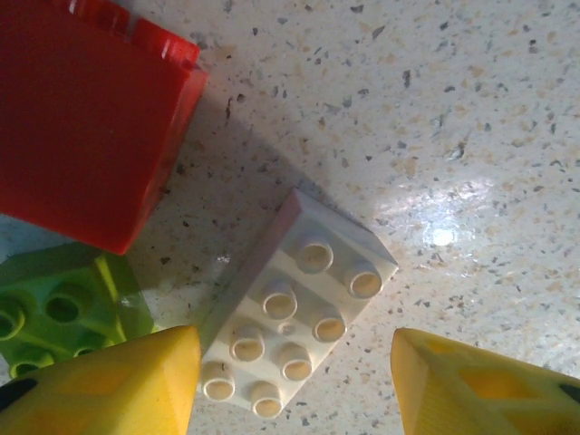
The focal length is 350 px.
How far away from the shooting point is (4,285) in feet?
0.280

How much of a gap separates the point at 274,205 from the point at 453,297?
7.2cm

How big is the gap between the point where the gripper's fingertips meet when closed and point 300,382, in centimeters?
1.8

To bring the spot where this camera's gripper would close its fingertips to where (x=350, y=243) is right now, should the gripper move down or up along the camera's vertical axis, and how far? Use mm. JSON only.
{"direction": "up", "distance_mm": 28}

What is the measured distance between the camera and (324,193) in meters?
0.104

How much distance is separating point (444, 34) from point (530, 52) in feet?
0.083

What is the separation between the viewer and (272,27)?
8.6cm

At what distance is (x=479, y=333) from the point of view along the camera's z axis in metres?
0.131

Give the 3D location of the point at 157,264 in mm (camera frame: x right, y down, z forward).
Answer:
(-40, 14, 107)

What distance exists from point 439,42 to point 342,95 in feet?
0.093

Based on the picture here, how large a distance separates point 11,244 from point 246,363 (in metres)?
0.075

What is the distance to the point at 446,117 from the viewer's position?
0.099 meters

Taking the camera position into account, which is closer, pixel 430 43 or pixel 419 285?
pixel 430 43

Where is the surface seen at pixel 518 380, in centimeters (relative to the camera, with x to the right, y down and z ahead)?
(4.2, 3.0, 6.4)

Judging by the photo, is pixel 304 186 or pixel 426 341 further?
pixel 304 186

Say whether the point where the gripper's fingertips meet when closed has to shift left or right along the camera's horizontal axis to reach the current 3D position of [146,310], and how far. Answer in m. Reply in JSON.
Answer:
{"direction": "left", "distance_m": 0.047}

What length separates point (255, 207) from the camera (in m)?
0.103

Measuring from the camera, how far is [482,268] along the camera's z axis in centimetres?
12.0

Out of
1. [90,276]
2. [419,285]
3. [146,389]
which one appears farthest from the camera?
[419,285]

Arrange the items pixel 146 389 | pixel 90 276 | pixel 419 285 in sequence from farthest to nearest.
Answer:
pixel 419 285 > pixel 90 276 > pixel 146 389

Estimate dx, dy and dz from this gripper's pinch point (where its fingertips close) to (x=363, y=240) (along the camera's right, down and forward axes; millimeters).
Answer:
(18, -28, 1)

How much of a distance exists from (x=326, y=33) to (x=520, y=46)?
5.3 centimetres

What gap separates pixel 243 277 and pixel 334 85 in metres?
0.059

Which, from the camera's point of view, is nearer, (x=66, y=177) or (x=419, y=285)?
(x=66, y=177)

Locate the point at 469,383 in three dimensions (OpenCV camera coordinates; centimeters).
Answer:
(3.5, 3.3, 6.9)

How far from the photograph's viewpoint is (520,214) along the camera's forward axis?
113 mm

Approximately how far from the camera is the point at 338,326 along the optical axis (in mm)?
96
